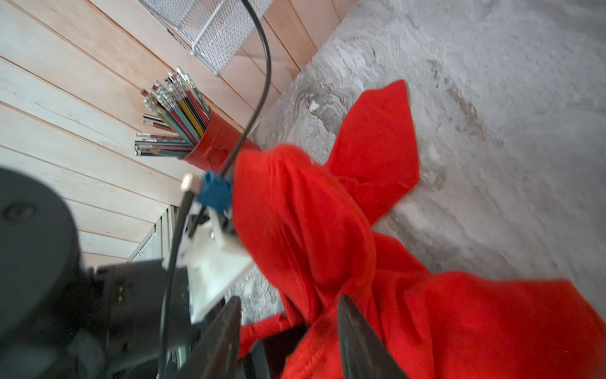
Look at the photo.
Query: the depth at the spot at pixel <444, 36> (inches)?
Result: 10.2
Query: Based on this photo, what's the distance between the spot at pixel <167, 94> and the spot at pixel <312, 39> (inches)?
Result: 14.1
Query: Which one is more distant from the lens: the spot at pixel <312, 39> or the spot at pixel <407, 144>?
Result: spot at pixel <312, 39>
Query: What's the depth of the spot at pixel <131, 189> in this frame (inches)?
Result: 19.9
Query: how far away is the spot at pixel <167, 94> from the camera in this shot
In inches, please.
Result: 10.0
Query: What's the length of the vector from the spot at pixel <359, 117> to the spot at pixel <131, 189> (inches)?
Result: 20.9
